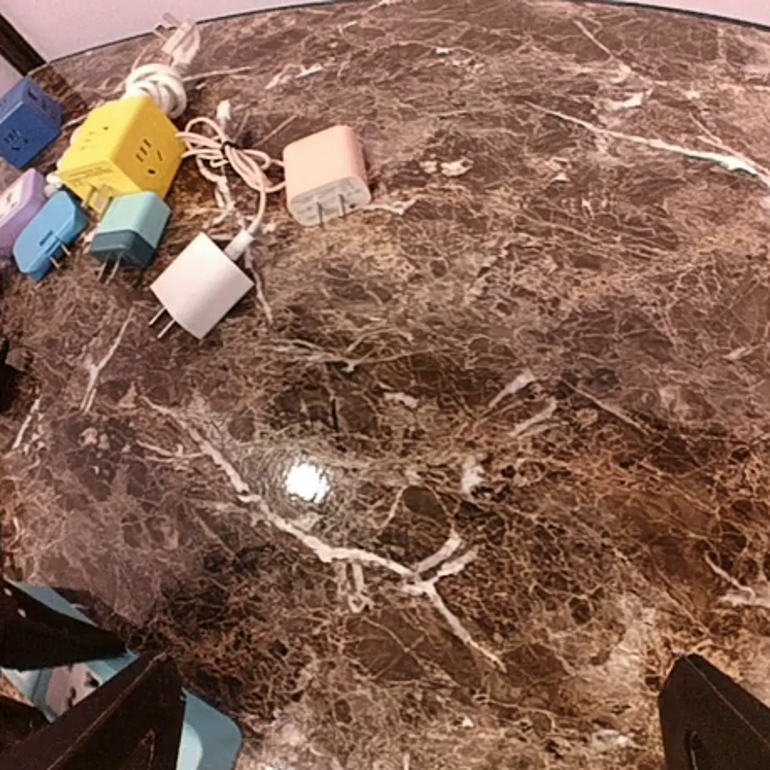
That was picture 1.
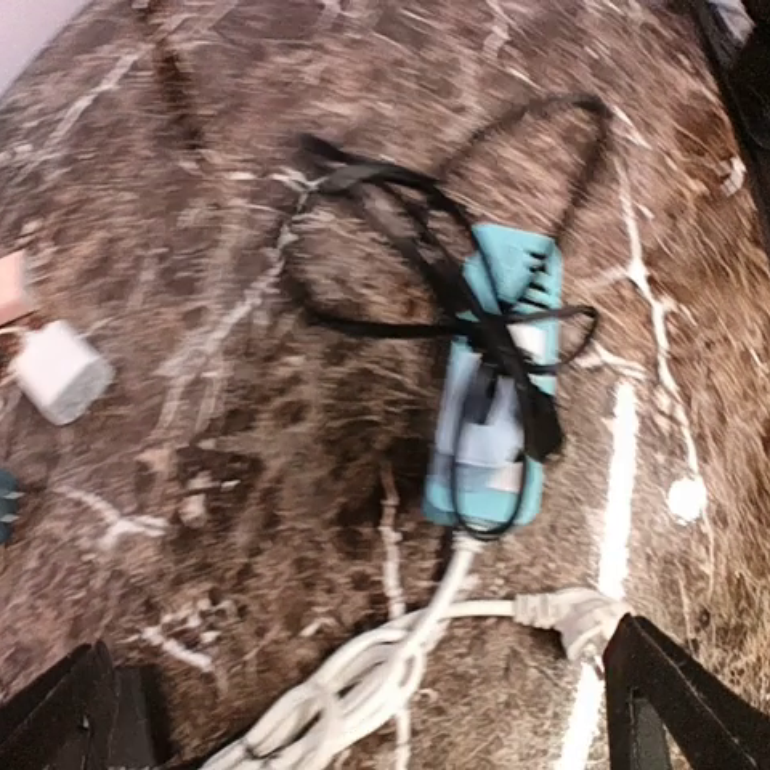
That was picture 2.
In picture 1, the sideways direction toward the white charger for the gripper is left.
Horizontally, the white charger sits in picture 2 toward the left.
